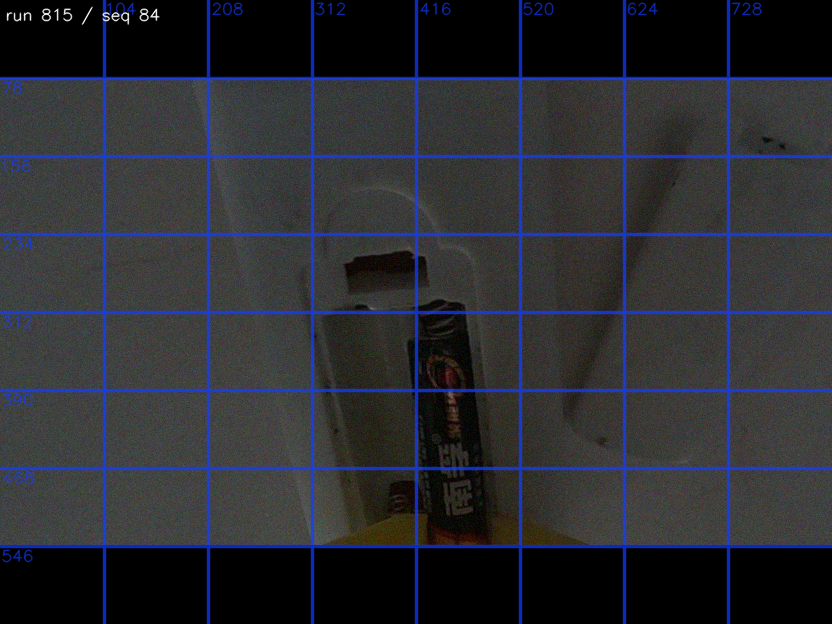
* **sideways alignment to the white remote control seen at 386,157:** 1.0 cm left
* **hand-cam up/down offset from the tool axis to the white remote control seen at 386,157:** 6.1 cm up
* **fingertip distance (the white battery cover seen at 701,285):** 5.8 cm
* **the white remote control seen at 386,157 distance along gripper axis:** 0.8 cm
